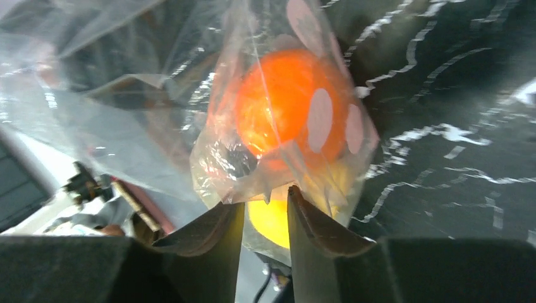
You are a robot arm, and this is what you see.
### Which way is the orange at (x=291, y=74) from the fingertips, left or right, and how far in mm?
Roughly 15 mm to the right.

### In the approach direction, what's the distance between the fingertips and the orange at (x=291, y=74) in mm?
46 mm.

